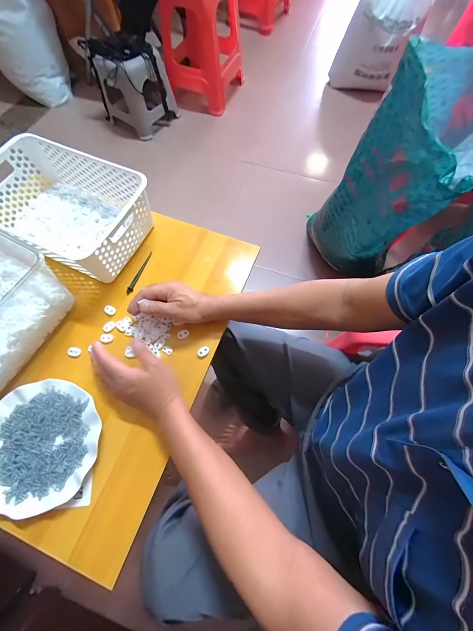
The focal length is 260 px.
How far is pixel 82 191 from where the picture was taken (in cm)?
57.3

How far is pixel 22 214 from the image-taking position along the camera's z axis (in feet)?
1.833

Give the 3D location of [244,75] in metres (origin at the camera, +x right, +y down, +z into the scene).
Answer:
(0.050, -1.468, 1.569)

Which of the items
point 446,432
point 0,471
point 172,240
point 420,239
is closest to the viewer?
point 446,432

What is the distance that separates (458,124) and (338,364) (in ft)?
2.487

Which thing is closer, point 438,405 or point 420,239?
point 438,405

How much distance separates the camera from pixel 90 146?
1.433m

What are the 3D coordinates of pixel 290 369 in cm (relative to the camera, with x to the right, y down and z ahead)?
(11.4, 11.4, 54.1)

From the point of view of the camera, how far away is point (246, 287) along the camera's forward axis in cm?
112.3

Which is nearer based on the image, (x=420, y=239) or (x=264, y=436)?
(x=264, y=436)

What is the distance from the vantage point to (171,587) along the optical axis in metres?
0.339

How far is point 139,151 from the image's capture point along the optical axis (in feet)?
4.808

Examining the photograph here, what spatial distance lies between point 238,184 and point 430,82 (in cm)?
97.9

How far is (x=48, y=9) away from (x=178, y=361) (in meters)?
2.074

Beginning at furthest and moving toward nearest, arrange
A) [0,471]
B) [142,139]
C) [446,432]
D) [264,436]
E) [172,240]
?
1. [142,139]
2. [264,436]
3. [172,240]
4. [0,471]
5. [446,432]

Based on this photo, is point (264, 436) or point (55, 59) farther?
point (55, 59)

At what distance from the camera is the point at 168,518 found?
41.0 centimetres

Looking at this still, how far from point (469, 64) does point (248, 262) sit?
0.662m

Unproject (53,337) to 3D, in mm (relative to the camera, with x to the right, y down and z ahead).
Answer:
(-340, 41, 478)

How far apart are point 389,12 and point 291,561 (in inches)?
78.81

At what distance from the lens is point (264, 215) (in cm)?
157.0

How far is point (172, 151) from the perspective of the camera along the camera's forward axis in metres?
1.442

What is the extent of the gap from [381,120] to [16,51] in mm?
1873
